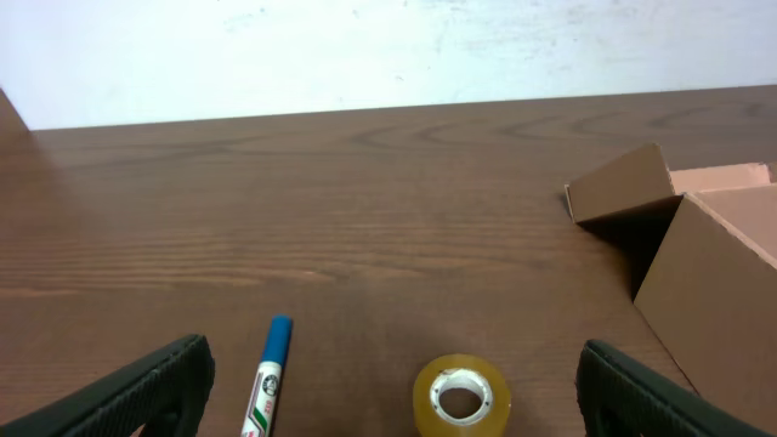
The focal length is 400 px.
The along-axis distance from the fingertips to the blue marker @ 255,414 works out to 3.3 inches.
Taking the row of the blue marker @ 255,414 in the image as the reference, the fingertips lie above it.
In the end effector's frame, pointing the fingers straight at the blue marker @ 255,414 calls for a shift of 3.1 inches left and 5.1 inches down.
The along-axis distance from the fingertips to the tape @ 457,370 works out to 4.1 inches.
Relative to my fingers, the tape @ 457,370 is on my right.
